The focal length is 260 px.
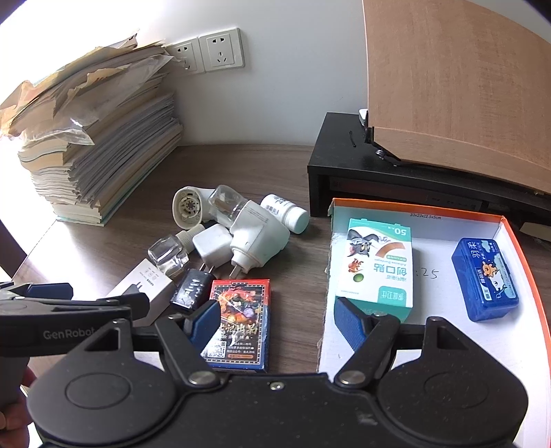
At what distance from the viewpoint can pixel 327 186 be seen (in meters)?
0.303

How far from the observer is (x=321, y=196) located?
307 millimetres

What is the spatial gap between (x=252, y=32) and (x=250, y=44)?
0.078 feet

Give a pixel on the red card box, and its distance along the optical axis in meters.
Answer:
(239,321), 0.219 meters

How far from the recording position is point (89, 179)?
0.323 metres

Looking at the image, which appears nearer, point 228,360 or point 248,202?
point 228,360

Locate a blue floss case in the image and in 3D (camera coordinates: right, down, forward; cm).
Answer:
(484, 279), at (20.6, 3.8, 19.2)

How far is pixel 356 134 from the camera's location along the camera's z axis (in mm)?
328

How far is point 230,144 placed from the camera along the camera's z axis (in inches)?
20.35

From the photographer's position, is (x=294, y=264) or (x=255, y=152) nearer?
(x=294, y=264)

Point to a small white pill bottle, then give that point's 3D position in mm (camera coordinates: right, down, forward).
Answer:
(284, 214), at (9, -32, 299)

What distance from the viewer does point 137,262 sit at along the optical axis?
1.011ft

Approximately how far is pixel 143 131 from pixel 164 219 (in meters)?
0.211

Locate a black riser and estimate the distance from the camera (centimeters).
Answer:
(344,165), 27.1 centimeters

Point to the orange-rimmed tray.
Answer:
[517, 238]

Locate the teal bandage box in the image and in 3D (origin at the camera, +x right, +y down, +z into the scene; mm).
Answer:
(377, 262), at (94, 19, 228)

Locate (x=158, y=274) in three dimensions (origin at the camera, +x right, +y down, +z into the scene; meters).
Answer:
(-0.129, 0.035, 0.256)

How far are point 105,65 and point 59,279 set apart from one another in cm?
34.8

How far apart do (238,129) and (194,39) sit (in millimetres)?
223

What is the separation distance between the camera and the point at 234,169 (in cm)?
43.8

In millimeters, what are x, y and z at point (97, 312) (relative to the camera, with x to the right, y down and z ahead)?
(-86, 34, 98)

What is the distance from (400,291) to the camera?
20.3 centimetres

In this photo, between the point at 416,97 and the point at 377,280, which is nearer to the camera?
the point at 377,280
